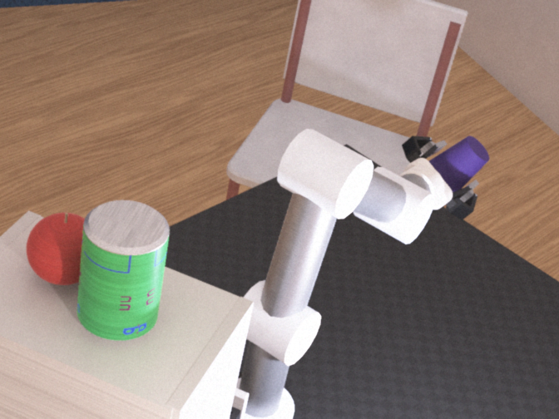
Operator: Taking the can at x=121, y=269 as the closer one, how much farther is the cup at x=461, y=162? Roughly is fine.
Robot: Around 0.7 m.
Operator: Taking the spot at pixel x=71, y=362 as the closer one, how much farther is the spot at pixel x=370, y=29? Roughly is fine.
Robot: Around 1.7 m.
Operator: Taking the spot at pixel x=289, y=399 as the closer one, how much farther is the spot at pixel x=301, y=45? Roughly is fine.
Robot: Around 1.3 m.
